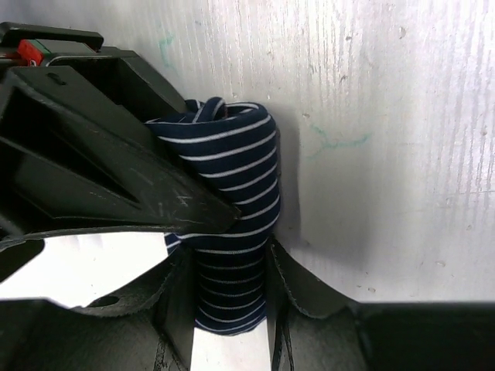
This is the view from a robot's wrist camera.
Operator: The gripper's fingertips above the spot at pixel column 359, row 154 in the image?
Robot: no
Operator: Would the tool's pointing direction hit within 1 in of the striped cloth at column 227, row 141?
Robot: no
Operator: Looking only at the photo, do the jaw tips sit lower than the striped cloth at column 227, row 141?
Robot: yes
